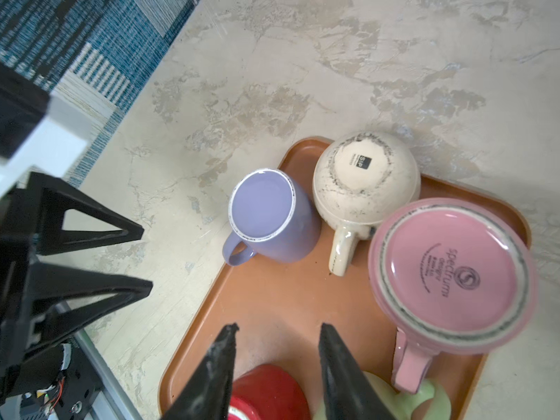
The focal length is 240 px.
Q1. What is the full left/right, up/down, forward/back move of the jaws toward the cream mug near (366, 181)?
A1. The end effector reaches the cream mug near (366, 181) with its fingertips after moving 77 mm right, 16 mm up and 125 mm forward.

Q2. How far to go forward till I'm level with the handle near (345, 239)?
A2. Along the gripper's pointing direction, the handle near (345, 239) lies ahead of the fingertips by 117 mm.

Q3. my fingertips and the lavender mug near (275, 222): how far apart?
A3. Measured at the fingertips, my distance to the lavender mug near (275, 222) is 133 mm.

Q4. Report the distance the pink mug near (453, 273) lies ahead of the fingertips along the gripper's heading.
A4. The axial distance from the jaws to the pink mug near (453, 273) is 46 mm.

Q5. The orange tray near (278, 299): how far in front of the fingers, along the direction the hand points?
A5. Looking down the gripper's axis, the fingertips are behind the orange tray by 146 mm.

